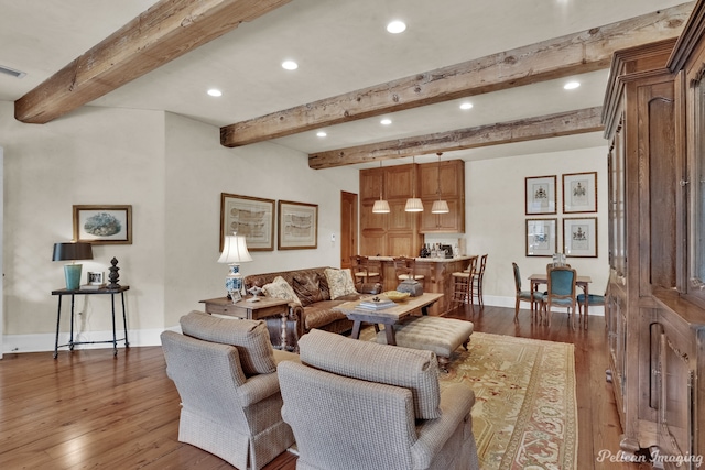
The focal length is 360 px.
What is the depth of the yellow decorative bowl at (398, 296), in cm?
413.5
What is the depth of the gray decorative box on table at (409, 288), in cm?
452.3
